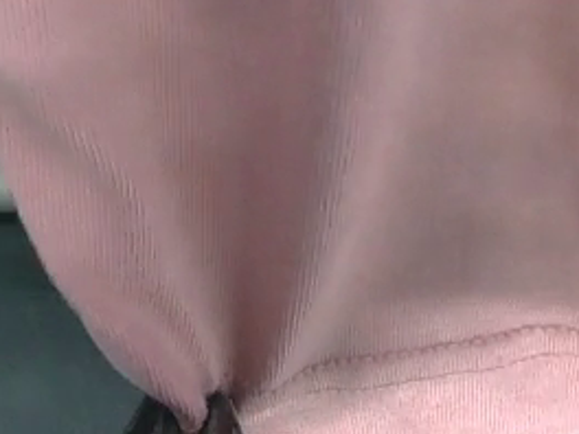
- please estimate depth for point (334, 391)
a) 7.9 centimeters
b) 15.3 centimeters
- b
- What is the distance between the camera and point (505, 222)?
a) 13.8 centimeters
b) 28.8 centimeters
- a
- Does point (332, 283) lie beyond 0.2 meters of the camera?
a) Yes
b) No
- b
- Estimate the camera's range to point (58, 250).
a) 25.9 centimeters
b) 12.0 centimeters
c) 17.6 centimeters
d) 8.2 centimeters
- b
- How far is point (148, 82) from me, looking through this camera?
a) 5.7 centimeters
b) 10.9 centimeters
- b
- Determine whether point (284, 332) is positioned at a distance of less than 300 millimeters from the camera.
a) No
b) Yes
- b
